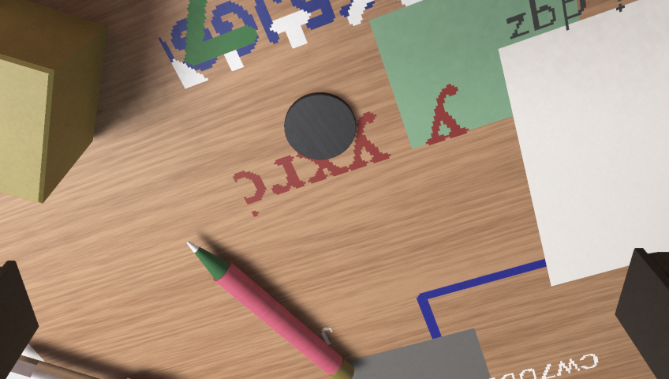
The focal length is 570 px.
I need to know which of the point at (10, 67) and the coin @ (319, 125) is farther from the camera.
the coin @ (319, 125)
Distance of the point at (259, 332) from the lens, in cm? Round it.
approx. 22 centimetres
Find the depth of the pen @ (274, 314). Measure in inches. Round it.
approx. 8 inches
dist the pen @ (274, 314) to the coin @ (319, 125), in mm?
approx. 74 millimetres
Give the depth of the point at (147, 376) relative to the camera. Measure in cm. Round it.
approx. 23 centimetres
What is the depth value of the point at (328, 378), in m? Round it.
approx. 0.23 metres
